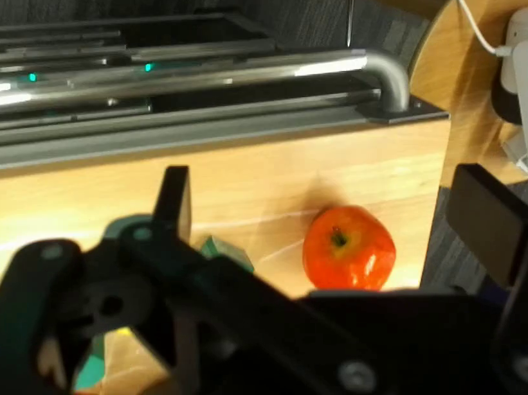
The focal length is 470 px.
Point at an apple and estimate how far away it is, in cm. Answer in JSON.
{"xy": [348, 248], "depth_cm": 37.3}
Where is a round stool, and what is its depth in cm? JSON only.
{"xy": [475, 61], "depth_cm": 51.9}
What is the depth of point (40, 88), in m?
0.33
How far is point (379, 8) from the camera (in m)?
1.33
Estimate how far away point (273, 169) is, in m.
0.39
